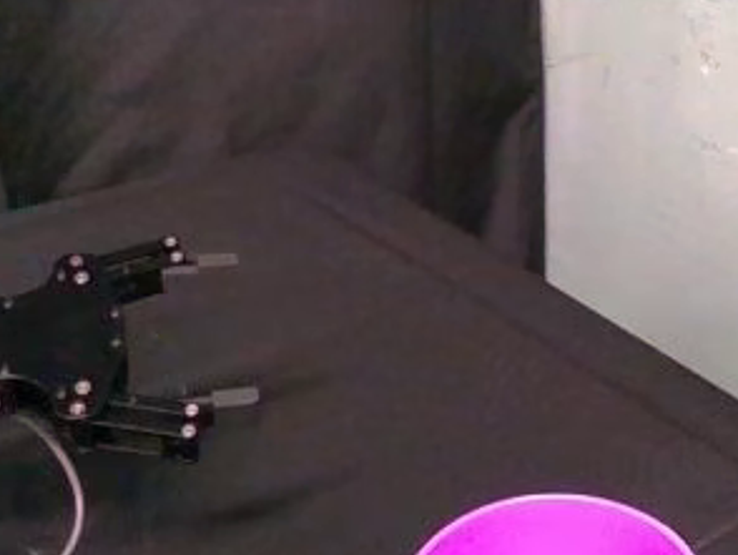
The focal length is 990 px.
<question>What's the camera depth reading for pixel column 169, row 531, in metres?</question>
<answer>0.478</answer>
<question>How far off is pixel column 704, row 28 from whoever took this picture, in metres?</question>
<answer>0.838</answer>
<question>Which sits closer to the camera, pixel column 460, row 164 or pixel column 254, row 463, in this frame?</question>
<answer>pixel column 254, row 463</answer>
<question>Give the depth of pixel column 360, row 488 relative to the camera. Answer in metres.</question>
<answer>0.496</answer>
